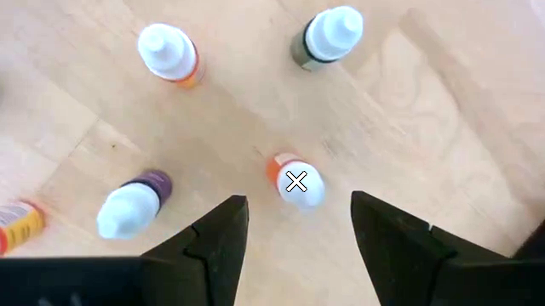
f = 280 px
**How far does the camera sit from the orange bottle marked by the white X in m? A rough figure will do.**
Estimated at 0.10 m.

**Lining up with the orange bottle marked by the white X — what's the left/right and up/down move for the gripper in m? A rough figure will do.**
Roughly 0.00 m left and 0.01 m up.

